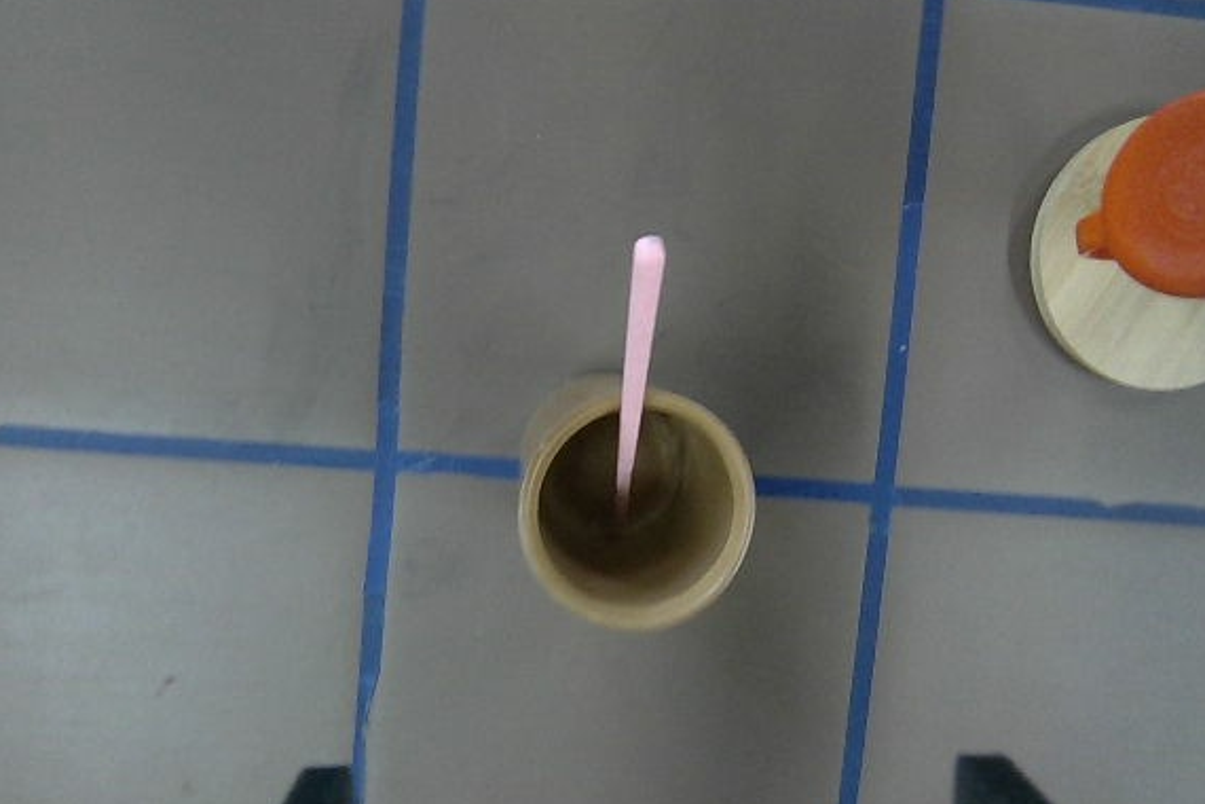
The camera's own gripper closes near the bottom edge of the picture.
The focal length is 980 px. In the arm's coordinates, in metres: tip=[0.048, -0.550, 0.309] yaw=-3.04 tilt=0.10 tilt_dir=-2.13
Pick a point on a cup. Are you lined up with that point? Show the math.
Cup: pixel (643, 572)
Spot straight below the gripper: (575, 554)
Offset right in the picture: about 0.027 m
Offset up in the picture: about -0.008 m
Picture right, in the arm's axes = (cos(yaw), sin(yaw)) = (cos(-3.04), sin(-3.04)) = (-0.995, -0.101)
Picture up, in the arm's axes = (-sin(yaw), cos(yaw)) = (0.101, -0.995)
Move = offset right * picture right + offset up * picture up = 0.027 * (-0.995, -0.101) + (-0.008) * (0.101, -0.995) = (-0.028, 0.005) m
New position = tip + move = (0.048, -0.550) + (-0.028, 0.005) = (0.020, -0.545) m
Length of the move = sqrt((-0.028)^2 + 0.005^2) = 0.028 m
Lined up (within 0.02 m)? 0.028 >= 0.02, so no
